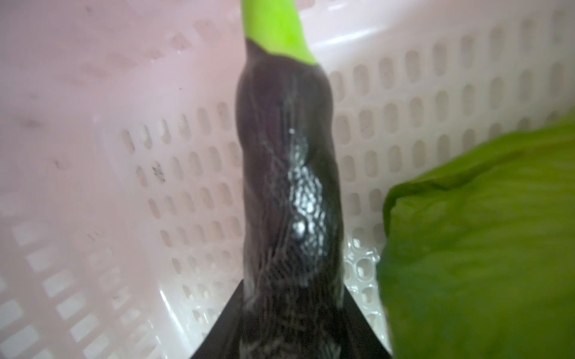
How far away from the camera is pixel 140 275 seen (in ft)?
0.354

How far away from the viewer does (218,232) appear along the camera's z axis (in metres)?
0.100

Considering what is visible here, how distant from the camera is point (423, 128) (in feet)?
0.263

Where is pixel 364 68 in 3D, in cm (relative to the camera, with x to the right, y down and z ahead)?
(2.8, -3.8, 7.6)

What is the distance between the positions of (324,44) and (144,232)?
0.384ft

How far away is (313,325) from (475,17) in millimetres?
107

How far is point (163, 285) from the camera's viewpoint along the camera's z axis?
0.112 m

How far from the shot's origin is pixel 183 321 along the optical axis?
0.395ft

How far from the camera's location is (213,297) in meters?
0.113

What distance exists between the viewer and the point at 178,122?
8.6 cm

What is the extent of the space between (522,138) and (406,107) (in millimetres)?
43

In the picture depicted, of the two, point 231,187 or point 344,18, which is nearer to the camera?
point 344,18

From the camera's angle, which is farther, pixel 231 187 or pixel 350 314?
pixel 231 187

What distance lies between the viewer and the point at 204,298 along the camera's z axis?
113 mm

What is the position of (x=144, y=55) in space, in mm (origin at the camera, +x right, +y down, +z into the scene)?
(-54, -42, 75)

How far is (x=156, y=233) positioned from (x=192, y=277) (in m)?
0.029

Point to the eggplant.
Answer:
(289,186)
